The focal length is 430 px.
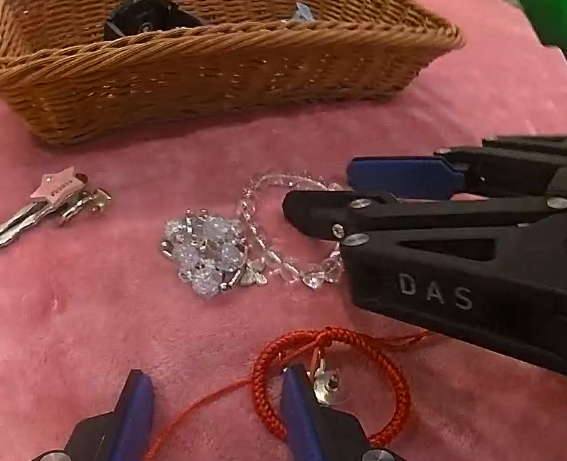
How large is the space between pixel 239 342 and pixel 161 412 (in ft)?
0.110

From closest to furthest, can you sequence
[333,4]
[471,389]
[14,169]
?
[471,389], [14,169], [333,4]

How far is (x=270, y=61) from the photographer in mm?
204

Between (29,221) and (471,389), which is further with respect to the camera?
(29,221)

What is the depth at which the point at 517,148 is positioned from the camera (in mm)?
152

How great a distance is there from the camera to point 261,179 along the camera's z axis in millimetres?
194

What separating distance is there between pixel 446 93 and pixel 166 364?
0.300m

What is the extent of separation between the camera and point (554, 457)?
11.4cm

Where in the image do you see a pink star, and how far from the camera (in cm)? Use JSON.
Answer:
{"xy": [43, 216], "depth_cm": 15.8}

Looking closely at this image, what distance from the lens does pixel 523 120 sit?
0.317 m

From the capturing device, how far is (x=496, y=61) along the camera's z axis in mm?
446

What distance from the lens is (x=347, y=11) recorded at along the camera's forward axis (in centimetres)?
32.8

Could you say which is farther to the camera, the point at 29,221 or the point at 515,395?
the point at 29,221

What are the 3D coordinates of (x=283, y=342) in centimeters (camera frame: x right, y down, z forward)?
(0.0, 3.5, 13.0)

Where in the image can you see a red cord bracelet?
(332, 380)

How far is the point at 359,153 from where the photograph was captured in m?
0.223

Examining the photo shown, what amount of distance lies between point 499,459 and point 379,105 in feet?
0.722

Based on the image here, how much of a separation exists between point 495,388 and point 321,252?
0.276ft

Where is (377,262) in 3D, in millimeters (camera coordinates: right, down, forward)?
(23, 7, 102)
